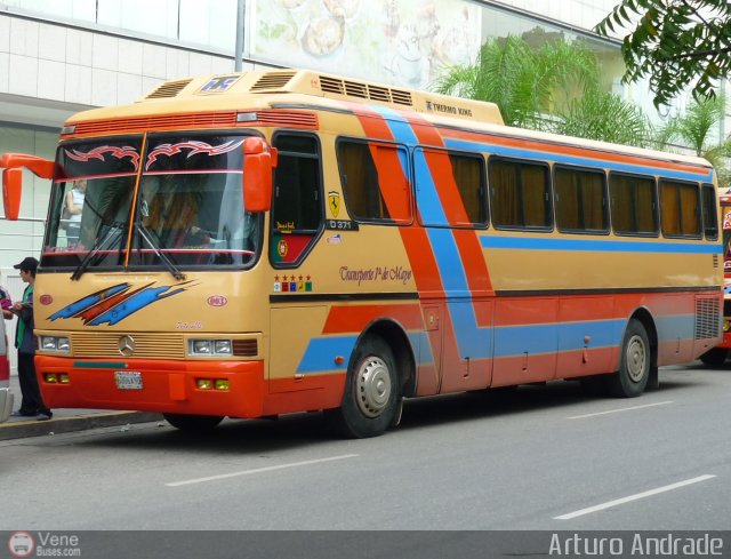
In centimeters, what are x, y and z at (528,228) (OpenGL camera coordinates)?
(191, 60, -1572)

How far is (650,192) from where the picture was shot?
60.6 feet

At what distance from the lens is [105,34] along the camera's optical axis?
24531mm

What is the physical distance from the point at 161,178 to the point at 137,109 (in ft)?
2.87

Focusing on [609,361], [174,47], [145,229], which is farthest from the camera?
[174,47]

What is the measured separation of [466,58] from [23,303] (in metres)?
20.1

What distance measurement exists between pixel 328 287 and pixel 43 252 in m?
2.78

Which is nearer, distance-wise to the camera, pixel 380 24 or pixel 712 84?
pixel 712 84

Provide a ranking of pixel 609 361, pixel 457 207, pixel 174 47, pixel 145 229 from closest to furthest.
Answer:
pixel 145 229 < pixel 457 207 < pixel 609 361 < pixel 174 47

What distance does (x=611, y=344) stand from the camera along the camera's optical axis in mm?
17359

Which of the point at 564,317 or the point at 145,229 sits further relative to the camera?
the point at 564,317

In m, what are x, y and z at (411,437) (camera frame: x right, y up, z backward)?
(0.47, -1.58, -13.47)

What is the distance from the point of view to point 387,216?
13.5 metres

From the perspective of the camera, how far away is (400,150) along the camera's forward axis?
1375 cm

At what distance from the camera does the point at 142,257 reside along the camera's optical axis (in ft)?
39.8

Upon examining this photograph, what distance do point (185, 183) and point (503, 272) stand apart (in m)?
4.51

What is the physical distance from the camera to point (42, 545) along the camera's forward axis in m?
7.88

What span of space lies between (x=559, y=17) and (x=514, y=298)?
2293 cm

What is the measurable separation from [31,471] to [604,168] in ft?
30.2

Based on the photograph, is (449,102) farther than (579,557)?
Yes

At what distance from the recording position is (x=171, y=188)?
12.2m

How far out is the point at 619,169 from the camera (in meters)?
17.7

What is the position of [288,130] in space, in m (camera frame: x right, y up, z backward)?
(-0.71, 1.36, -12.30)
